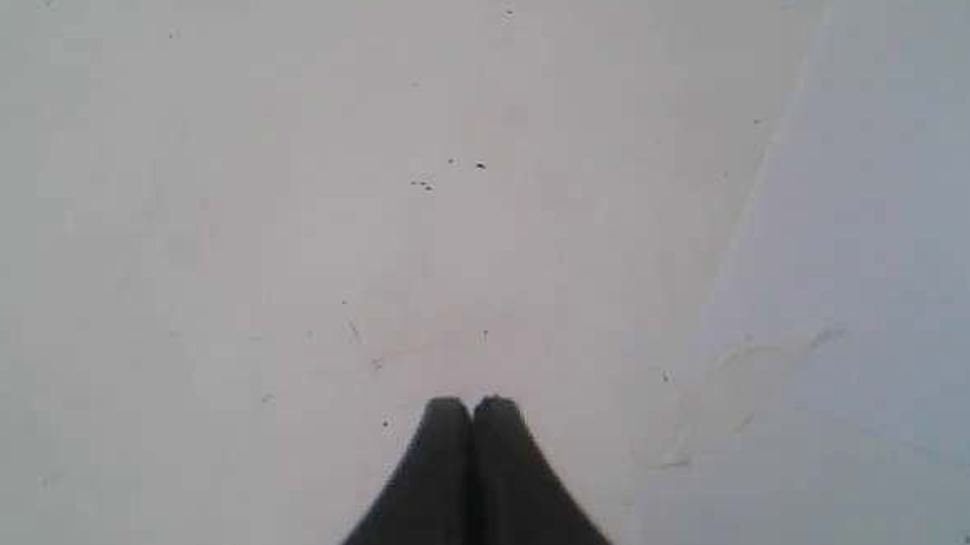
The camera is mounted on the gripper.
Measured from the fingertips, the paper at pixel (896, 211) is 226 mm away.
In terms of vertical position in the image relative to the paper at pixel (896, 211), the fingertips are further down.
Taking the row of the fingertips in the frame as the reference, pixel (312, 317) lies above it.
